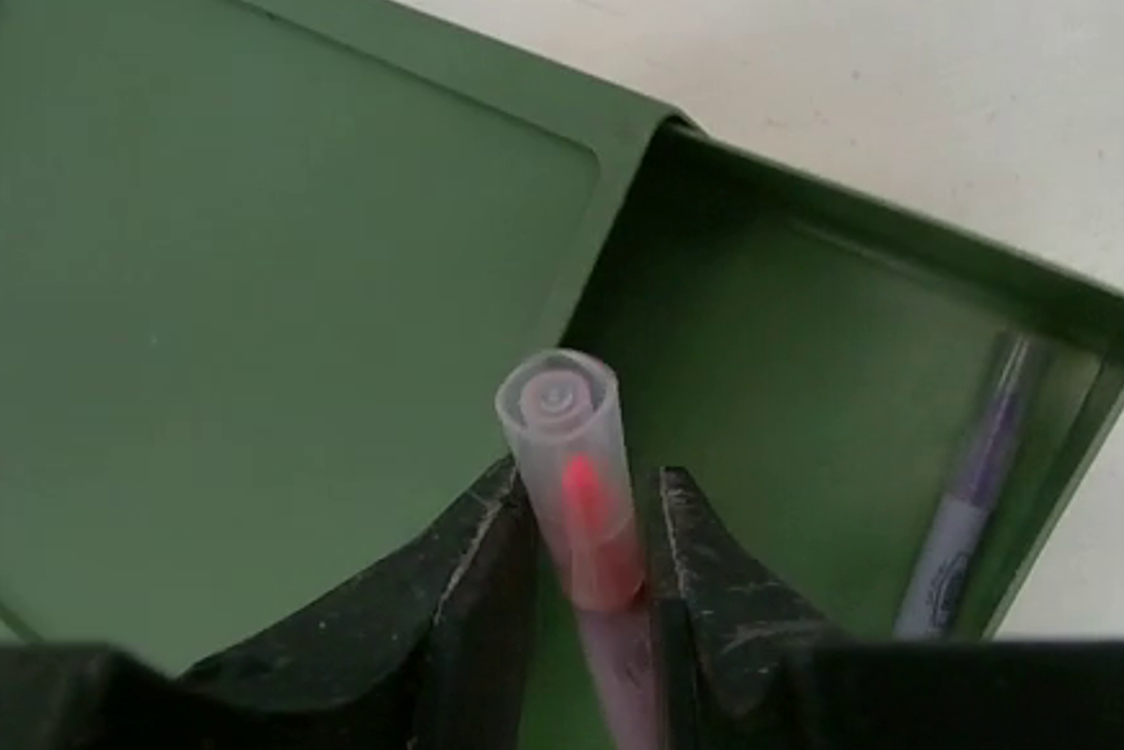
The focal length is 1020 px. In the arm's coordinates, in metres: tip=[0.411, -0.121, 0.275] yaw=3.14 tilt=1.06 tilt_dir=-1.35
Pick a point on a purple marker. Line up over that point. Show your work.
Purple marker: pixel (1019, 362)
Spot straight below the gripper: (769, 493)
Gap right in the image ≈ 0.059 m
Gap up in the image ≈ 0.028 m
Image right, in the arm's axes = (cos(yaw), sin(yaw)) = (cos(3.14), sin(3.14)) = (-1.000, 0.002)
Image up, in the arm's axes = (-sin(yaw), cos(yaw)) = (-0.002, -1.000)
Move = gap right × image right + gap up × image up = 0.059 × (-1.000, 0.002) + 0.028 × (-0.002, -1.000) = (-0.059, -0.028) m
Target = tip + move = (0.411, -0.121) + (-0.059, -0.028) = (0.352, -0.149) m
Distance to move = √((-0.059)² + (-0.028)²) = 0.065 m
Lined up already (within 0.02 m)? 0.065 ≥ 0.02, so no
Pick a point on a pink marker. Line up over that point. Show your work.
Pink marker: pixel (555, 403)
Spot straight below the gripper: (769, 493)
Gap right in the image ≈ 0.010 m, after correcting for the viewing angle (in raw pixels, the point is left of the landing spot)
Gap up in the image ≈ 0.009 m
Image right, in the arm's axes = (cos(yaw), sin(yaw)) = (cos(3.14), sin(3.14)) = (-1.000, 0.002)
Image up, in the arm's axes = (-sin(yaw), cos(yaw)) = (-0.002, -1.000)
Move = gap right × image right + gap up × image up = 0.010 × (-1.000, 0.002) + 0.009 × (-0.002, -1.000) = (-0.010, -0.009) m
Target = tip + move = (0.411, -0.121) + (-0.010, -0.009) = (0.401, -0.130) m
Distance to move = √((-0.010)² + (-0.009)²) = 0.013 m
Lined up already (within 0.02 m)? 0.013 < 0.02, so yes
